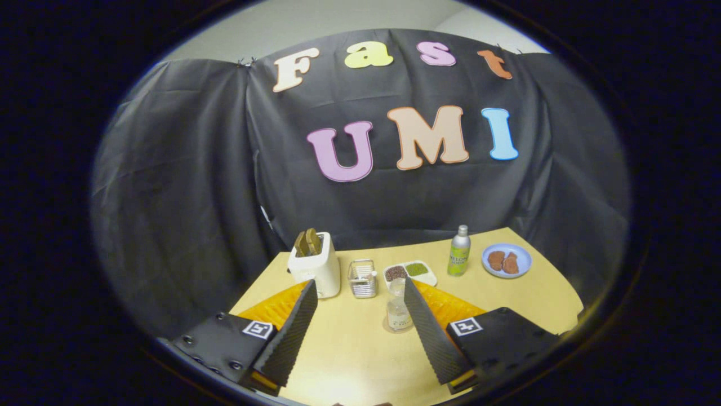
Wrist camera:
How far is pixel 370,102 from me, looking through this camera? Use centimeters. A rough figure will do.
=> 66
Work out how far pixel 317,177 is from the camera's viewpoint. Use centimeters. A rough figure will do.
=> 81
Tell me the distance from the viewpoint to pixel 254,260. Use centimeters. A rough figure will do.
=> 78
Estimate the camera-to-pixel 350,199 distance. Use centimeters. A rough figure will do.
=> 83
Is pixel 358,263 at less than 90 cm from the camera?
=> Yes
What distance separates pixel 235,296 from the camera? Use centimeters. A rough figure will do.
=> 63
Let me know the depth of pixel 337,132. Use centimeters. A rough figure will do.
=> 73
